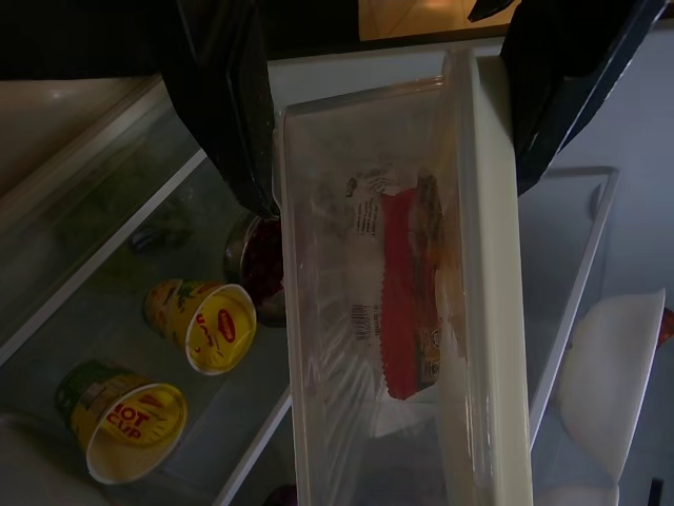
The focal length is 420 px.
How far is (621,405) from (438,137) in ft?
0.978

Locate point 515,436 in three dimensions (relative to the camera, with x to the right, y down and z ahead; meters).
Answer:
(0.033, 0.033, 0.077)

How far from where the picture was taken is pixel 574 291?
32.4 cm

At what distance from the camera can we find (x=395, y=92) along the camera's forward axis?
10.0 cm

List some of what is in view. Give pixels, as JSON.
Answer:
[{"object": "red packet", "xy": [405, 295]}, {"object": "container", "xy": [369, 307]}]

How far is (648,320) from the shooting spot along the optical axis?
0.310 meters

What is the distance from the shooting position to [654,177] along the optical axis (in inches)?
14.72

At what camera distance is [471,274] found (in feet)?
0.256

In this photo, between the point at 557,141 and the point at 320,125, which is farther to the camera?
the point at 320,125

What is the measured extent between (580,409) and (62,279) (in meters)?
0.487

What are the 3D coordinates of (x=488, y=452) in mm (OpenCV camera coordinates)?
(28, 36, 78)

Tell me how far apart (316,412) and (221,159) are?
0.250 feet

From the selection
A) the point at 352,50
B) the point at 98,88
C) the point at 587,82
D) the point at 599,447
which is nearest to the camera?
the point at 587,82

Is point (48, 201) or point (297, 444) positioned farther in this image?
point (48, 201)

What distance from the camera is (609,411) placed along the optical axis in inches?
11.72

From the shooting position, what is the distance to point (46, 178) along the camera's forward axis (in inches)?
23.21

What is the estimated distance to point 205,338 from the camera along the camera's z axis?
448mm

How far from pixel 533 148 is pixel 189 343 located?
409 mm
